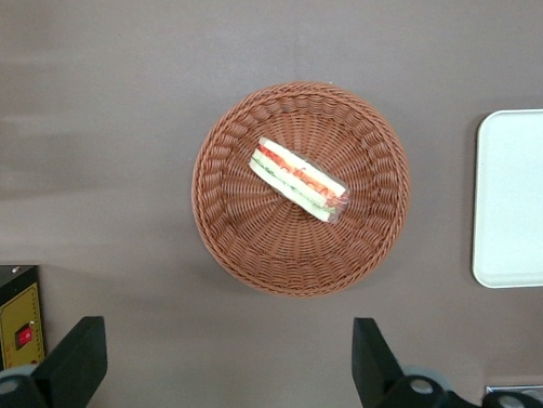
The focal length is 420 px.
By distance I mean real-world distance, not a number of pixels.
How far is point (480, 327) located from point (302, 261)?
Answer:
30.4 cm.
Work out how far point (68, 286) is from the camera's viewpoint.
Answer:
63.9 cm.
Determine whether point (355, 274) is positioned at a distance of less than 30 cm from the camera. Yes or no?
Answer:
No.
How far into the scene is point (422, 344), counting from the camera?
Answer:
66.8 cm.
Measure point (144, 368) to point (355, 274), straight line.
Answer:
36.5 cm.
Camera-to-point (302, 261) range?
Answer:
62.4 cm.
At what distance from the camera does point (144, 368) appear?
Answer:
66.6 cm.
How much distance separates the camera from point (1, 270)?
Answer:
60.3 cm.
